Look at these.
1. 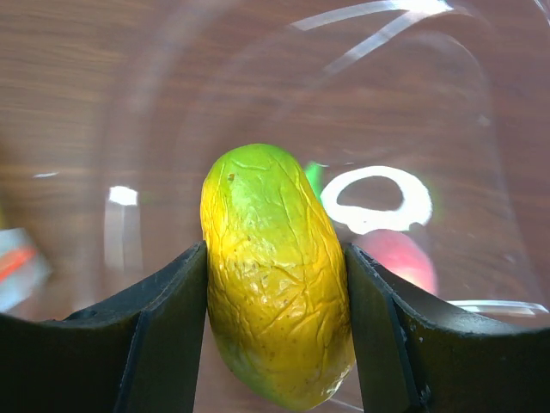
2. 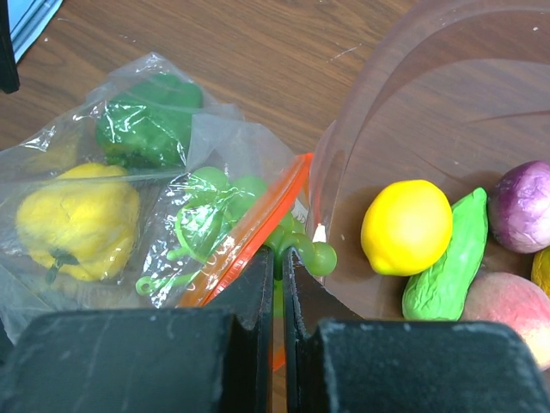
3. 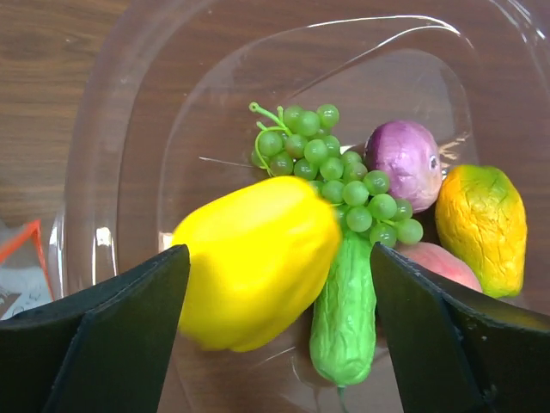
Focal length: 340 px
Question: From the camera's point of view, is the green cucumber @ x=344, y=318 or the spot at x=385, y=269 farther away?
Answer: The green cucumber @ x=344, y=318.

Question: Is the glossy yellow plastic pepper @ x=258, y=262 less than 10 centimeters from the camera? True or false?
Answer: False.

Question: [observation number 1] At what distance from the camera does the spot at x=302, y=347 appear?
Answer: 10.9 centimeters.

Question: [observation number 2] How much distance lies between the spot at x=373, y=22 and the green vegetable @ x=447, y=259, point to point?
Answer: 26.1 centimeters.

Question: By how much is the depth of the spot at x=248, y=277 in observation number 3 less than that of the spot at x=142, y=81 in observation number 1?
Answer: 14.8 centimeters.

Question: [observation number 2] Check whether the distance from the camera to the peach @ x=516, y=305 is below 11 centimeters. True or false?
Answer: False.

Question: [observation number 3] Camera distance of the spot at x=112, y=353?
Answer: 8.3 centimeters.

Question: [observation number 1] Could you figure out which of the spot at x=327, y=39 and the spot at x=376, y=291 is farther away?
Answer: The spot at x=327, y=39.

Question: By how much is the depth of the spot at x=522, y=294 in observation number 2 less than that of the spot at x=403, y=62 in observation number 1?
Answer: 7.4 centimeters.

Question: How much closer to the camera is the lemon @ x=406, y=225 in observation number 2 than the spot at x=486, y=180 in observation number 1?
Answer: 6.4 centimeters.

